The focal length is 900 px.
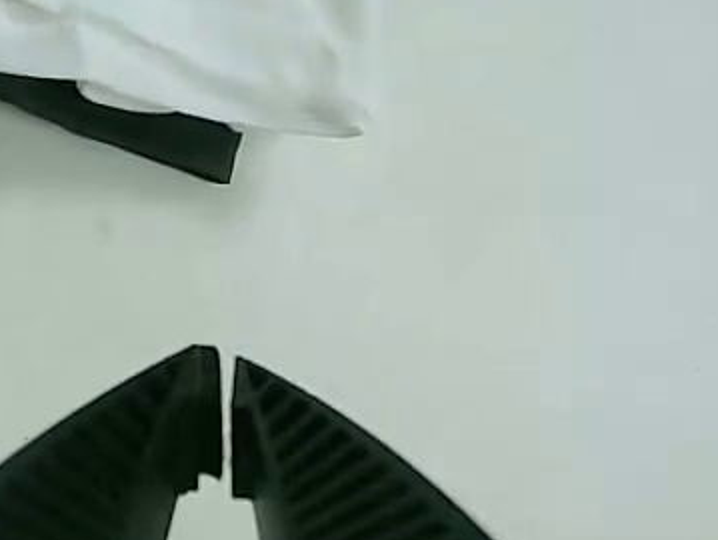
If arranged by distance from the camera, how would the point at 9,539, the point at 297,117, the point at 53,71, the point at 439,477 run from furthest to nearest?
the point at 439,477 > the point at 297,117 > the point at 53,71 > the point at 9,539

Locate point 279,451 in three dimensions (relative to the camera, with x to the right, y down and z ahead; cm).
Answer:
(-1.0, 2.2, 11.2)

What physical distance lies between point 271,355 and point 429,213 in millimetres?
76

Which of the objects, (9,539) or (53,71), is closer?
(9,539)

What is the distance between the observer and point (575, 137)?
1.141 feet

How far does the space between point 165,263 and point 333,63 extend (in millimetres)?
77

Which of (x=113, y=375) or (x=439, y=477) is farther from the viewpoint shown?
(x=439, y=477)

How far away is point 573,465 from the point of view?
345 millimetres

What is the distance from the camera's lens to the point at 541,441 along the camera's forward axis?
0.34 m

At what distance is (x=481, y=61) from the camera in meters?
0.33

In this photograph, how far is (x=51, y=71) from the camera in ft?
0.69

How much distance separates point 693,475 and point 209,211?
22.8cm

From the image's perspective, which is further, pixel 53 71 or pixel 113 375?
pixel 113 375

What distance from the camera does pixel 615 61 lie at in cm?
35.9

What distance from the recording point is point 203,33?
23.2 centimetres

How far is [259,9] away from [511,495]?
0.19 m

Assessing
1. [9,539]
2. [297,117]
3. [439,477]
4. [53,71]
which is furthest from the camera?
[439,477]

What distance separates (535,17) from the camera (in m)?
0.34

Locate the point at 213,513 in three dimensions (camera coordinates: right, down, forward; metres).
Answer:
(-0.045, 0.074, 0.274)

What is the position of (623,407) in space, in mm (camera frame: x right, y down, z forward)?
(100, 52, 358)

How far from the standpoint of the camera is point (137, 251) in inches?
10.28

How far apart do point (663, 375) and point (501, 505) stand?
3.55 inches

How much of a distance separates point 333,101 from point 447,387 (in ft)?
0.39
